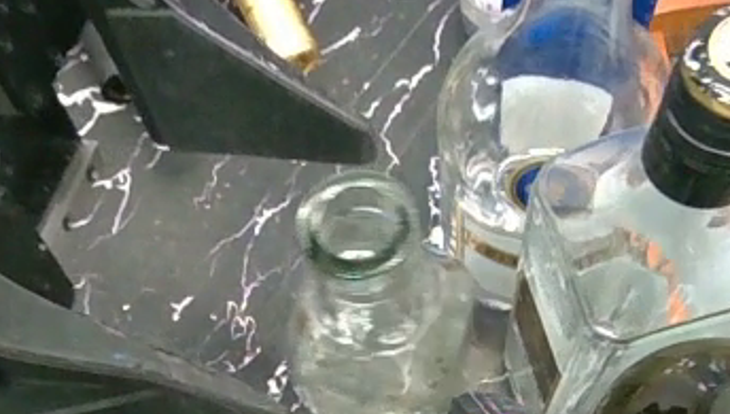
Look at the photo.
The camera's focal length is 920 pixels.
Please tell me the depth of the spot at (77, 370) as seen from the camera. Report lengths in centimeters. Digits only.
20
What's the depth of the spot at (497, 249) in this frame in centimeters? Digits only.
41
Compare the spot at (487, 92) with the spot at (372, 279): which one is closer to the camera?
spot at (372, 279)
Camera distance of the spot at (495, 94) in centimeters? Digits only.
35
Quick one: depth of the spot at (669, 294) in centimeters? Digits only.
27
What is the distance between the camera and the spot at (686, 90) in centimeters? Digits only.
21
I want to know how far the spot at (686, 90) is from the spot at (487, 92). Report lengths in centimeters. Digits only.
14
